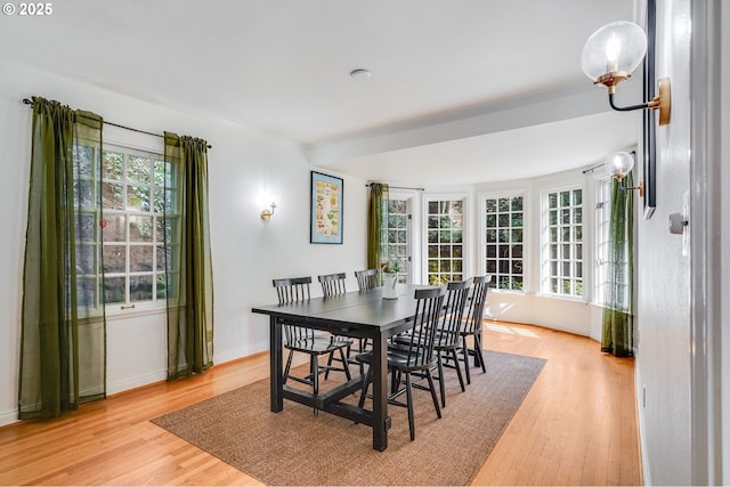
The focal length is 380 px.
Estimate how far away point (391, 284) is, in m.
3.611
